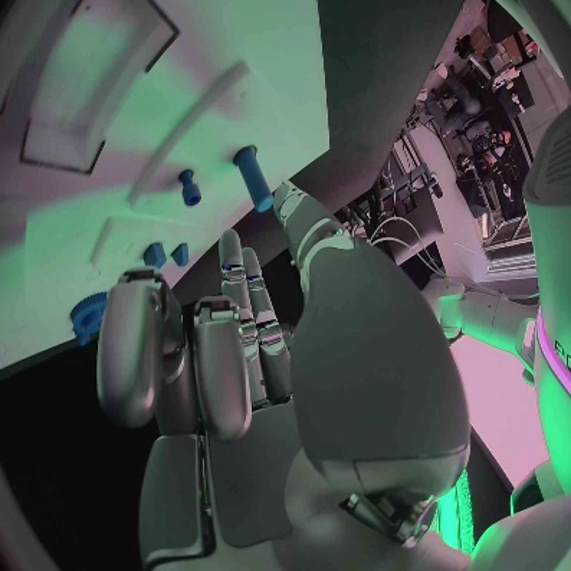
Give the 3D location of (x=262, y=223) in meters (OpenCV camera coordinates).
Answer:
(-0.042, -0.088, 0.338)

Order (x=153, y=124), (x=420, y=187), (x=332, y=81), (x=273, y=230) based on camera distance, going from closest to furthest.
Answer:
1. (x=153, y=124)
2. (x=332, y=81)
3. (x=273, y=230)
4. (x=420, y=187)

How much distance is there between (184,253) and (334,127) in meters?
0.209

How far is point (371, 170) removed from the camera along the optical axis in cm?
41.8

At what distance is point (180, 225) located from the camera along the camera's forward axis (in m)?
0.180

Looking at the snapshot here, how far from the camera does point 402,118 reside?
0.234 metres

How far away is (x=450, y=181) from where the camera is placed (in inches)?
82.91

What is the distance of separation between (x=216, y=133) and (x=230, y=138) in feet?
0.050

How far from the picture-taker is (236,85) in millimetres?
92

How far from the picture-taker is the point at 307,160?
0.227 m

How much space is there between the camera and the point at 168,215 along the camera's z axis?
15.5 centimetres

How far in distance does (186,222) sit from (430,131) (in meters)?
3.475

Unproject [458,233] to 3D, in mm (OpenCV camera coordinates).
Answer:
(2643, -662, 2207)

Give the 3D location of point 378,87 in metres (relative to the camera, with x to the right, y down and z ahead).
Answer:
(0.097, -0.175, 0.153)

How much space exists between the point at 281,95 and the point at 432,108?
2.890 metres

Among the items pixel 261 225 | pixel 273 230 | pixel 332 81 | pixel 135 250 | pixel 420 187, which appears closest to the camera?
pixel 332 81

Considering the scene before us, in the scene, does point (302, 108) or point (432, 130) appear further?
point (432, 130)

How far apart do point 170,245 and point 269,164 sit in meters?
0.128

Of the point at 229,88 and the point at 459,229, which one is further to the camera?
the point at 459,229

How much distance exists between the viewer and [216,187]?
0.168 meters

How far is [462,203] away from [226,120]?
11.490 ft

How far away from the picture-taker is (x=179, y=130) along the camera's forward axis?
0.313 ft

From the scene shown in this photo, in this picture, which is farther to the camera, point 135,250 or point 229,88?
point 135,250
